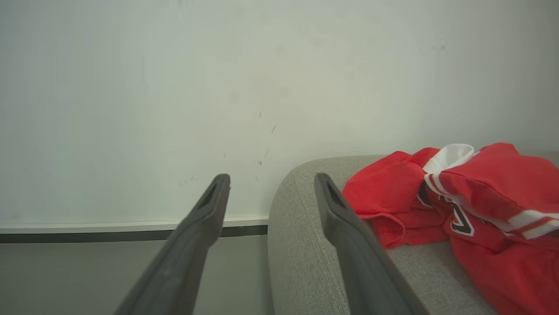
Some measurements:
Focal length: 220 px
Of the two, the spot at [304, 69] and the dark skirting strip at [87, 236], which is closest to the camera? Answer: The spot at [304, 69]
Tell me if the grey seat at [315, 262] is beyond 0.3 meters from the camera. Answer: No
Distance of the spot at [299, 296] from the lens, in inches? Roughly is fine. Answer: About 9 inches
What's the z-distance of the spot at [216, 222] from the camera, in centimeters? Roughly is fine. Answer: About 9 centimeters
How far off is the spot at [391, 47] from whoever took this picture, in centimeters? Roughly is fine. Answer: About 44 centimeters
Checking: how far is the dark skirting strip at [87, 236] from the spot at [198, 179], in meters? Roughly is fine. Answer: About 0.40 meters
